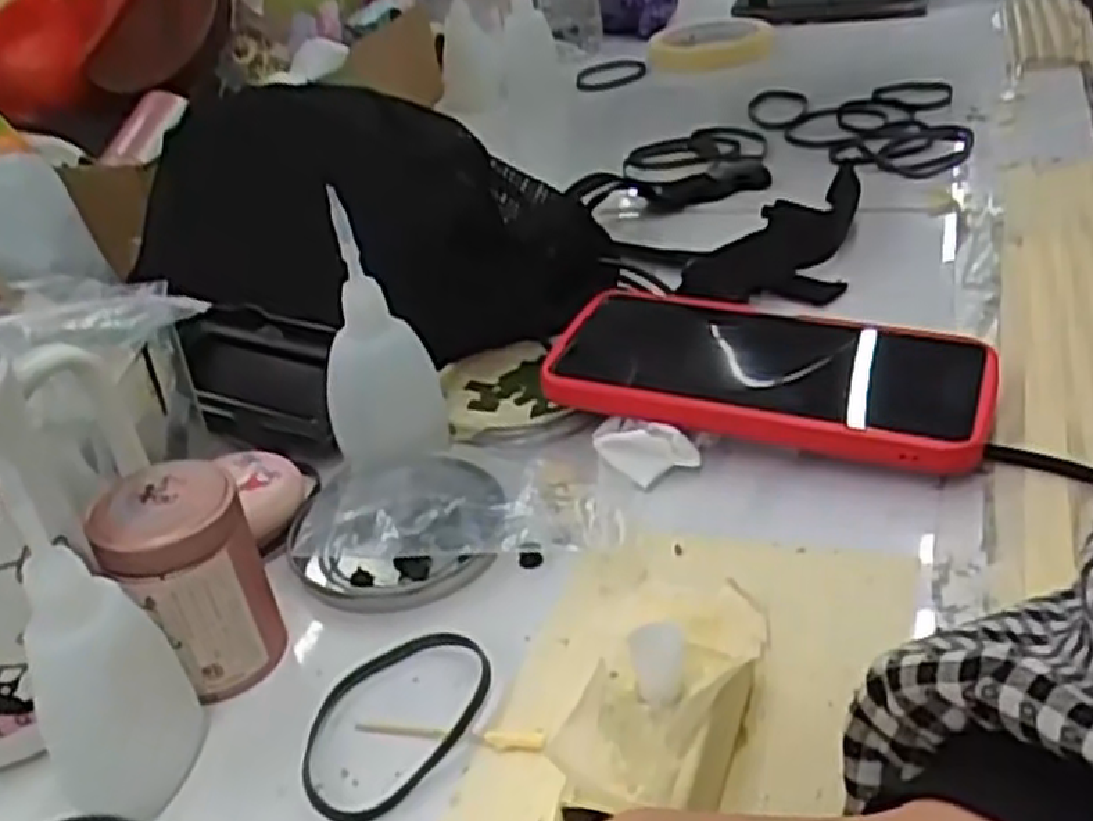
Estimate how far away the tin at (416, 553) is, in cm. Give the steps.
Edges: (287, 550), (503, 516)
Real size ~ 8.0 cm
Size in pixels = sqrt((503 - 287)**2 + (550 - 516)**2) = 219 px
Focal length ~ 1090 px
Distance = focal length * real size / size in pixels = 1090 * 8.0 / 219 = 39.8 cm
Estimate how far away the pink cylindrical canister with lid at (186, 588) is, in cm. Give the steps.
Edges: (145, 467), (235, 695)
Real size ~ 7.8 cm
Size in pixels = sqrt((235 - 145)**2 + (695 - 467)**2) = 245 px
Distance = focal length * real size / size in pixels = 1090 * 7.8 / 245 = 34.7 cm
